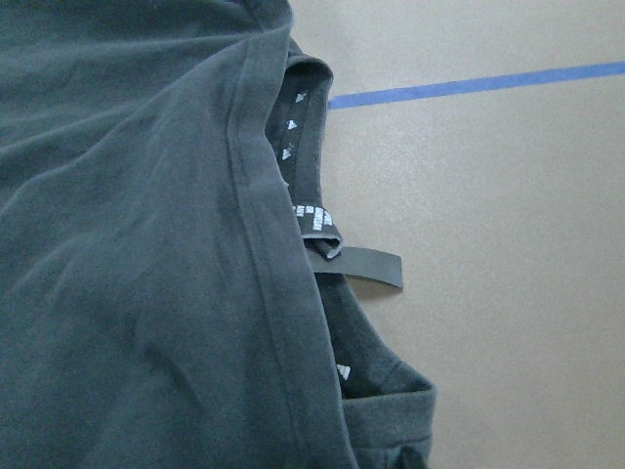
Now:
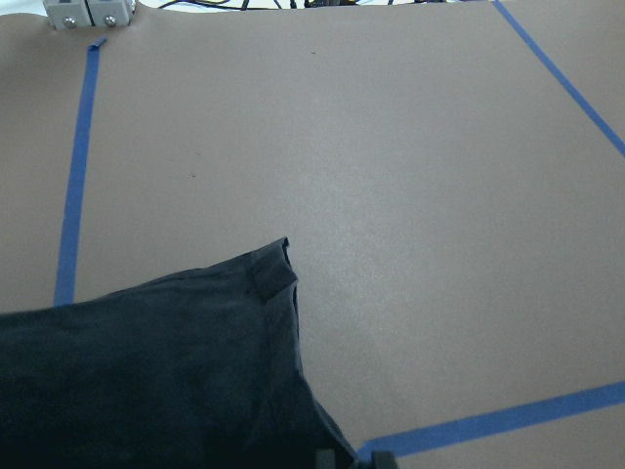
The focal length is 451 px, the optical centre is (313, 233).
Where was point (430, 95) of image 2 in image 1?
out of view
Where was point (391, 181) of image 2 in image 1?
out of view
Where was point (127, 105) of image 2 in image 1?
out of view
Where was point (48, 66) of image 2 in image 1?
out of view
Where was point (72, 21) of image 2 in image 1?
out of view
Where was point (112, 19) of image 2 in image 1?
out of view
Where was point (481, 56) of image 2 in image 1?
out of view
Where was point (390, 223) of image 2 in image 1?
out of view
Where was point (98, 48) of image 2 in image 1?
out of view
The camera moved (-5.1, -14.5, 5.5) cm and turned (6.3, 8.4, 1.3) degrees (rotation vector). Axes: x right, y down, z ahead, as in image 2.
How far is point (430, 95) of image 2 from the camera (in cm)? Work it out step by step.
In image 1: out of view, so can't triangulate
Depth ≈ 37.6 cm
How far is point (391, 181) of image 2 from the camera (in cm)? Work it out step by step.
In image 1: out of view, so can't triangulate
Depth ≈ 31.2 cm
